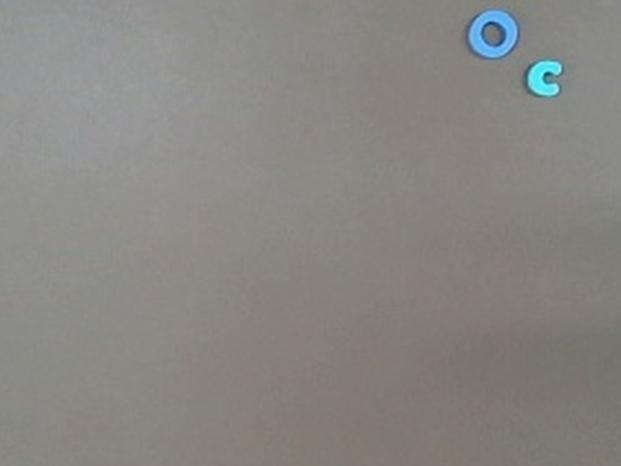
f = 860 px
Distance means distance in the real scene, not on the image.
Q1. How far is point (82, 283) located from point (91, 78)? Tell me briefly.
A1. About 5.9 inches.

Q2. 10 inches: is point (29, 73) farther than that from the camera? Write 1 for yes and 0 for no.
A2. 1

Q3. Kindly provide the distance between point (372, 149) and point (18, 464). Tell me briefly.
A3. About 14.1 inches.

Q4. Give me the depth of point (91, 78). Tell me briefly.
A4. 24.4 inches or so.

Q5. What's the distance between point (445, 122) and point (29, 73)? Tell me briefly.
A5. Best guess: 11.8 inches.

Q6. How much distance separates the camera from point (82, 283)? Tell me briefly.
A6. Roughly 25.1 inches.

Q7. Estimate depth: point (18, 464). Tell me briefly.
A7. Roughly 25.7 inches.

